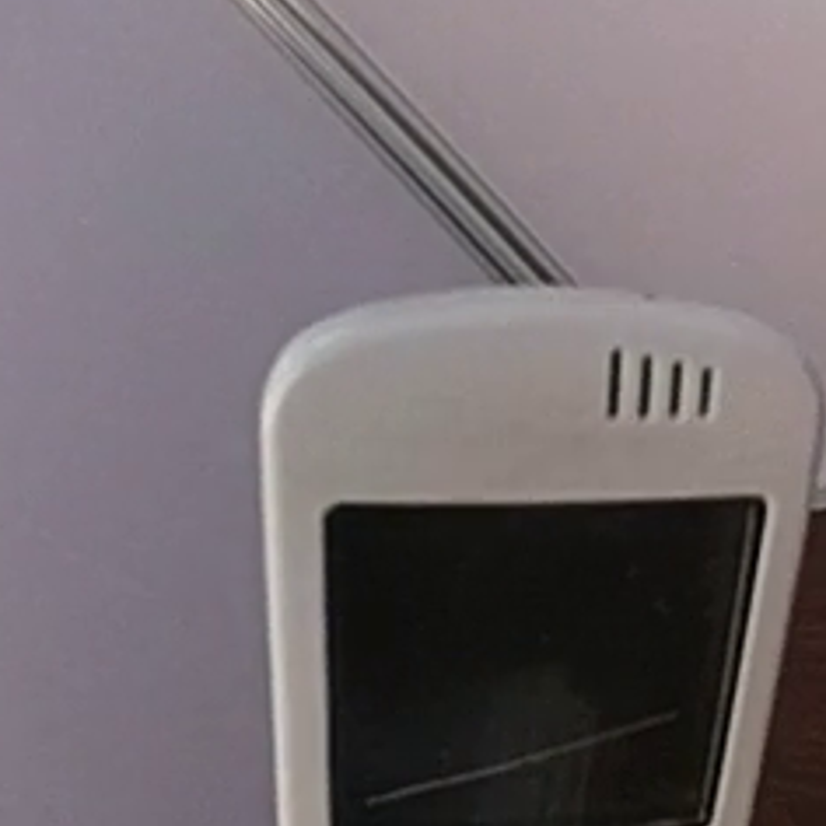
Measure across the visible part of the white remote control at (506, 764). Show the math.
Real size ≈ 4.2 cm
Edge pixels: (277, 775), (759, 753)
Size in the image = √((759 - 277)² + (775 - 753)²) = 483 px
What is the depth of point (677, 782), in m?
0.100
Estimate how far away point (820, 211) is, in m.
0.658
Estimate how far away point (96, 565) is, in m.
0.685
